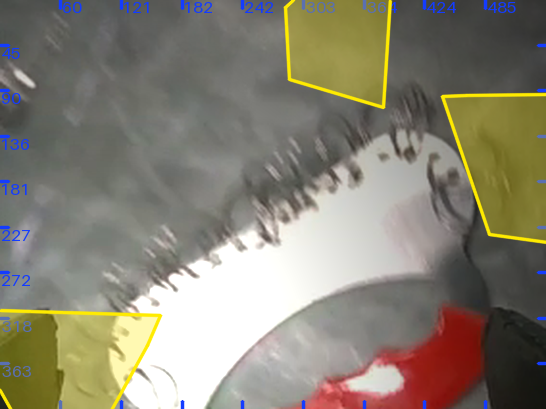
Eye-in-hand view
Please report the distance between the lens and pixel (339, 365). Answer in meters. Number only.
0.256
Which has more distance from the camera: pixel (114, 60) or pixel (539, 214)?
pixel (114, 60)
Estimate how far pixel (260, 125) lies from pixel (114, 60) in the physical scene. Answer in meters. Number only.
0.071
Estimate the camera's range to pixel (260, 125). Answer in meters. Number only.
0.275
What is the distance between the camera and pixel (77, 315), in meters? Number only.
0.302
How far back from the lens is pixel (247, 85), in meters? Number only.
0.278
